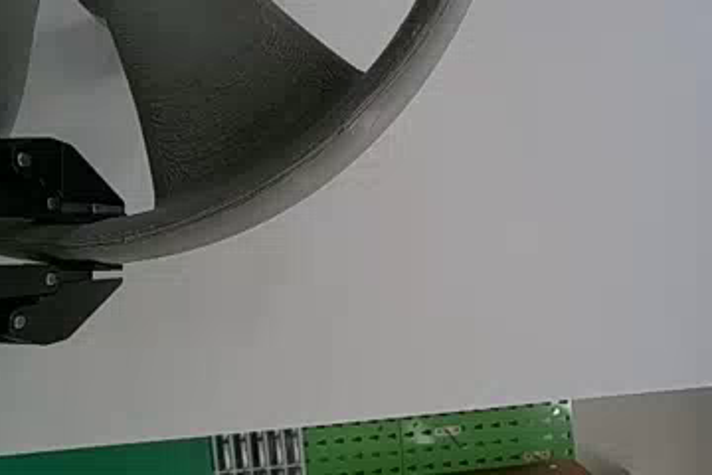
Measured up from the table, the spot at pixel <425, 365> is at 0.0 cm.
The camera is 29.8 cm above the table.
